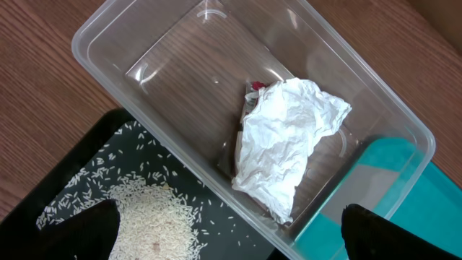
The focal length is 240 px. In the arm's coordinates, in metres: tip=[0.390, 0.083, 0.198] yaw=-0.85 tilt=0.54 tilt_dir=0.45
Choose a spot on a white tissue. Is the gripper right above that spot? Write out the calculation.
White tissue: at (299, 114)
Where the gripper would land: (209, 177)
Offset right in the image ~ 0.108 m
Offset up in the image ~ 0.065 m
Image right, in the arm's axes = (cos(yaw), sin(yaw)) = (cos(-0.85), sin(-0.85)) = (0.660, -0.751)
Image up, in the arm's axes = (-sin(yaw), cos(yaw)) = (0.751, 0.660)
Move = offset right * image right + offset up * image up = 0.108 * (0.660, -0.751) + 0.065 * (0.751, 0.660) = (0.120, -0.038) m
Goal = tip + move = (0.390, 0.083) + (0.120, -0.038) = (0.510, 0.045) m
Distance to move = sqrt(0.120**2 + (-0.038)**2) = 0.126 m
Lined up (within 0.02 m)? 0.126 >= 0.02, so no
